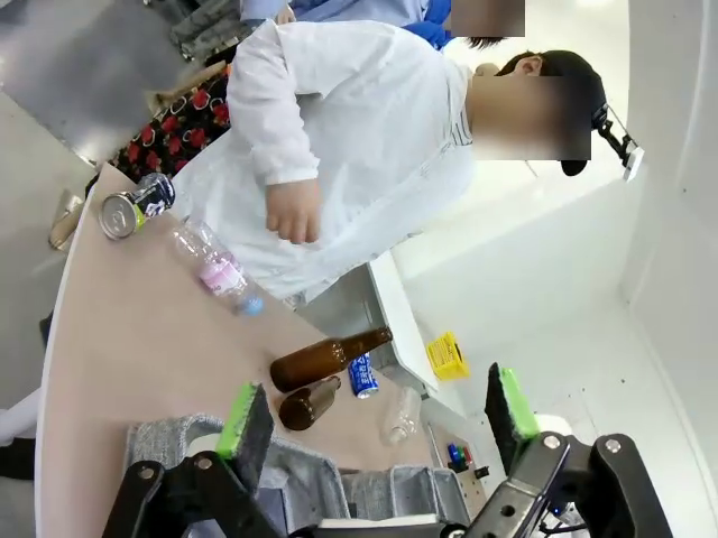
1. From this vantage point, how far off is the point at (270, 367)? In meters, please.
0.605 m
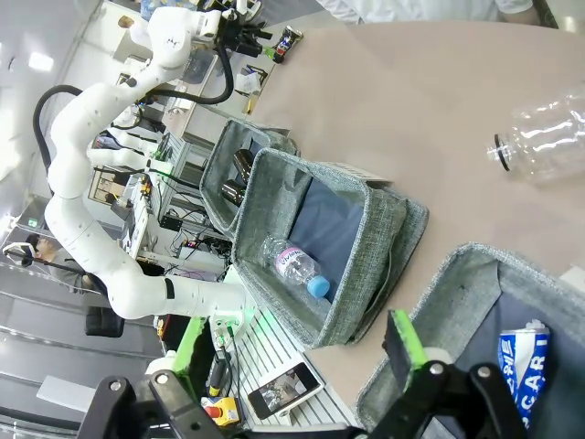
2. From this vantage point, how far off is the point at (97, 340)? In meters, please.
3.157 m
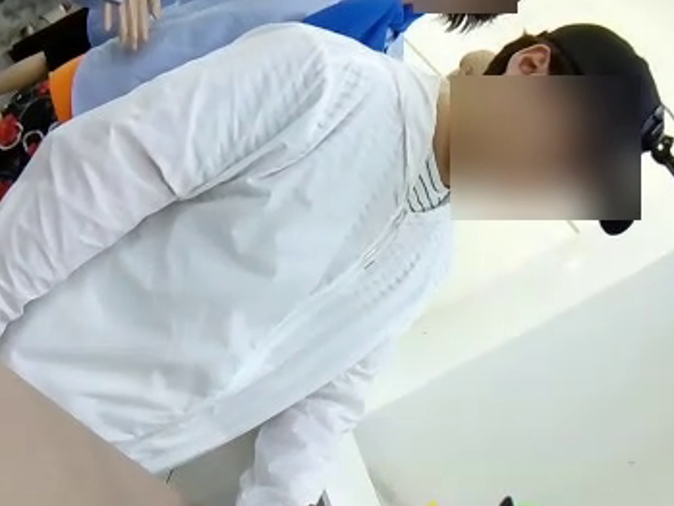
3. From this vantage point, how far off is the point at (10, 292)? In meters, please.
0.630 m
